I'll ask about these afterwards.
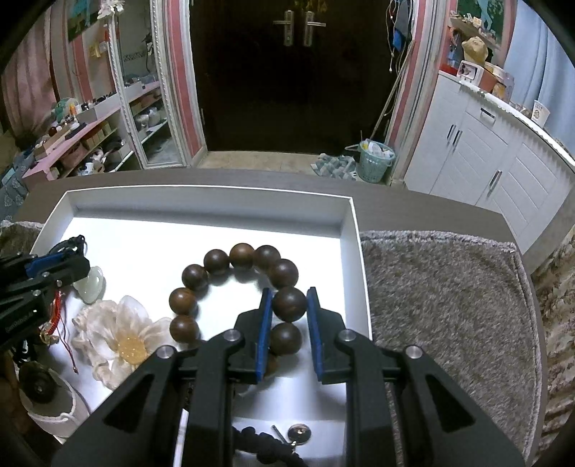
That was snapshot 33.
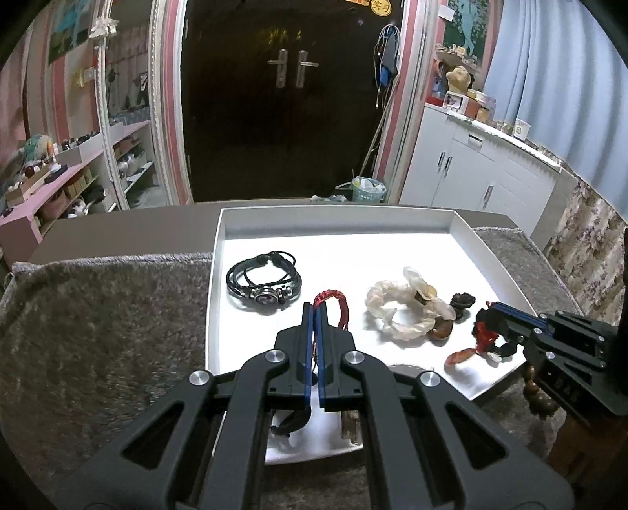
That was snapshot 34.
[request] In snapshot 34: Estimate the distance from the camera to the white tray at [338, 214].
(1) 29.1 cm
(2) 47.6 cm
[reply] 1
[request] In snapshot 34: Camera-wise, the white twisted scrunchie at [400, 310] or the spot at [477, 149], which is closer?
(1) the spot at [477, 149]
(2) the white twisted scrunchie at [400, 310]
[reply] 2
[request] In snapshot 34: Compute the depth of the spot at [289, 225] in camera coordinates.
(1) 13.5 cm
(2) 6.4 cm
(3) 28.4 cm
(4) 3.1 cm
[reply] 3
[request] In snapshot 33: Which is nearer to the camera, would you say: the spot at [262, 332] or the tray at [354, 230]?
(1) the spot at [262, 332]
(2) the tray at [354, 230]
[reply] 1
